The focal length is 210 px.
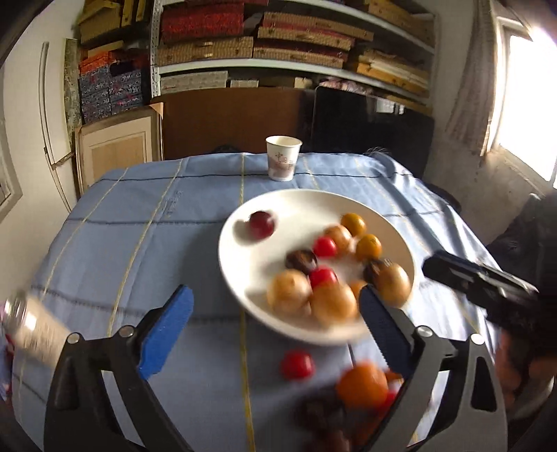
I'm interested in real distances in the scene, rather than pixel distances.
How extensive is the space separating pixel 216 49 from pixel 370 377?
134.4cm

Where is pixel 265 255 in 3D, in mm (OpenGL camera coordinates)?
(-14, -34, -279)

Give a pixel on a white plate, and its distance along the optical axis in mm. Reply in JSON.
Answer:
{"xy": [244, 278], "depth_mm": 238}

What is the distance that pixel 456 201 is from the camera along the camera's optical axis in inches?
44.41

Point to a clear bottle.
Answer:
[31, 323]

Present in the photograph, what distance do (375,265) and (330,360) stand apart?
126mm

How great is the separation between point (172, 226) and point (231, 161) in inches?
9.98

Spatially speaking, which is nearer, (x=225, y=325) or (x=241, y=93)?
(x=225, y=325)

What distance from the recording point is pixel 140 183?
0.412 metres

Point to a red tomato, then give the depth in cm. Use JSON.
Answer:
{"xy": [297, 364], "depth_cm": 15.4}

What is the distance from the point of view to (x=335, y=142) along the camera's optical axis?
1.170 meters

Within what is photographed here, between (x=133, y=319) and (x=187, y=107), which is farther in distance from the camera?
(x=187, y=107)

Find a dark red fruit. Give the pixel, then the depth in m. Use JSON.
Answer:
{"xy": [261, 224], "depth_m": 0.278}

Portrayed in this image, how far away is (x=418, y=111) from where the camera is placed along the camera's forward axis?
109.0cm

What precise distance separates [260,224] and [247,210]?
4.1 cm

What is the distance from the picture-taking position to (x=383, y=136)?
1172mm

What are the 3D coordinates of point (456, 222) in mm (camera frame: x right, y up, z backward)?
(413, 15, -358)

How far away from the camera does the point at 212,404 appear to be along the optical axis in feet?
0.454

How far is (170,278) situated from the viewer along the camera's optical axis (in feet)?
0.790

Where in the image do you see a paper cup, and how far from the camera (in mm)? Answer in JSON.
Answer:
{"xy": [283, 158], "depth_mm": 415}

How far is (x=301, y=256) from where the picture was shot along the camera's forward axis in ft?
0.812

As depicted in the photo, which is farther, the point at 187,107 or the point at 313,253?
the point at 187,107
